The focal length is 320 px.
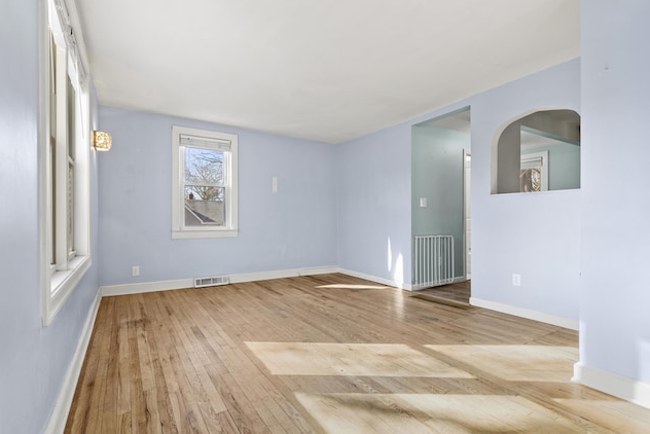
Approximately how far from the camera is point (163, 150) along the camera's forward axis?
4556 millimetres

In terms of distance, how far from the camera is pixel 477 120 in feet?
12.3

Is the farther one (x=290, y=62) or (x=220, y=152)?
(x=220, y=152)

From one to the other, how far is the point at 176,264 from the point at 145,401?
306cm

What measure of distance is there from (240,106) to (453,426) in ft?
13.0

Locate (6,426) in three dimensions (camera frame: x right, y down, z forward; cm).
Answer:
(-92, 61, 93)

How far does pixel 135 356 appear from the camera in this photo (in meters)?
2.42

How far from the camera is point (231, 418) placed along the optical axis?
169 cm

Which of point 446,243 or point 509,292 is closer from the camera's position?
point 509,292

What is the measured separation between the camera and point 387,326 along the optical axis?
123 inches

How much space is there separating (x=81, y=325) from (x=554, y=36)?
4.47m

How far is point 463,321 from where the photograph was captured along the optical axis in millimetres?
3245

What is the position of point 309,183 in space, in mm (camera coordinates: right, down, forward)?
(-295, -623, 5928)

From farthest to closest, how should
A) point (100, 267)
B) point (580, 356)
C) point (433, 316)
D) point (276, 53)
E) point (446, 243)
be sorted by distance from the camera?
1. point (446, 243)
2. point (100, 267)
3. point (433, 316)
4. point (276, 53)
5. point (580, 356)

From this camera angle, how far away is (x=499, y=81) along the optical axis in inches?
135

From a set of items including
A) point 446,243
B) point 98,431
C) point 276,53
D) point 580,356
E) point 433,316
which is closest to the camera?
point 98,431

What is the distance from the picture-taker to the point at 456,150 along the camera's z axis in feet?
17.1

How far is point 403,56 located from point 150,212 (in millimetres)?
3791

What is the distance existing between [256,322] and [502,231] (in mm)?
2828

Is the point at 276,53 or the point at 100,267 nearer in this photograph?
the point at 276,53

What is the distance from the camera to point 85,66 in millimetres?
2896

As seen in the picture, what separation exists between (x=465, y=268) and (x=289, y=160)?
11.6 feet

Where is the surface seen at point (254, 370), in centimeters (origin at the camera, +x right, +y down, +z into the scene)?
(-49, 107, 221)
